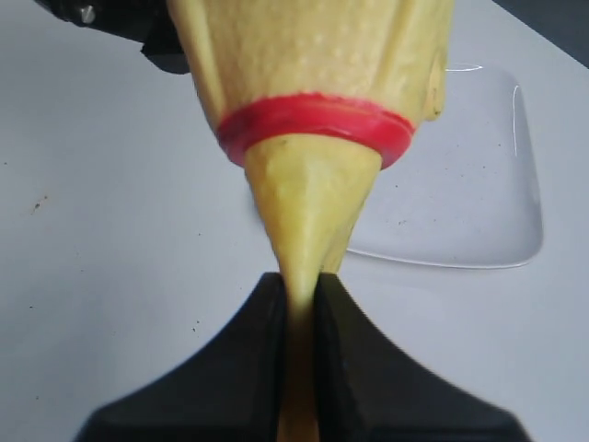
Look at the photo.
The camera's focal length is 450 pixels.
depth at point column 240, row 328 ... 3 inches
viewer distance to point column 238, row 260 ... 14 inches
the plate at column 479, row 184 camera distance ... 16 inches
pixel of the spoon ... not visible
